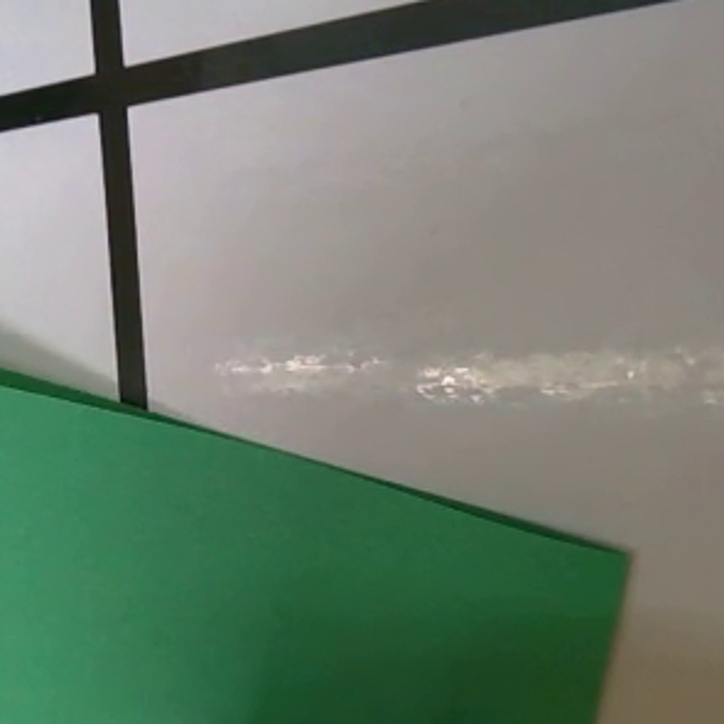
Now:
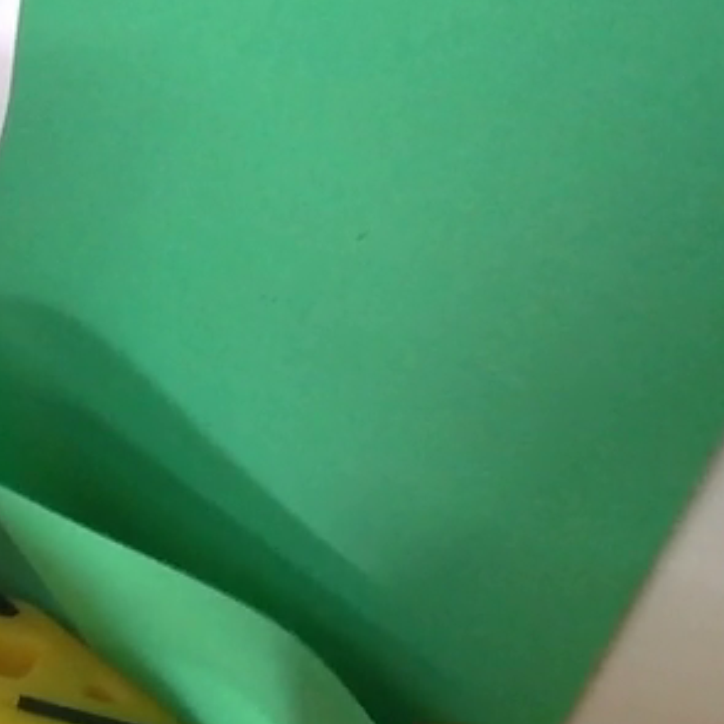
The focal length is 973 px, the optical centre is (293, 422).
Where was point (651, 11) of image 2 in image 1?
out of view
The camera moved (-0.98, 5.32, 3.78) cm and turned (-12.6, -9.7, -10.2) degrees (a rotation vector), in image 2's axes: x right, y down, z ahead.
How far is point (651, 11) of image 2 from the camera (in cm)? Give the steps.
Match in image 1: out of view, so can't triangulate
Depth by eye: about 6.7 cm
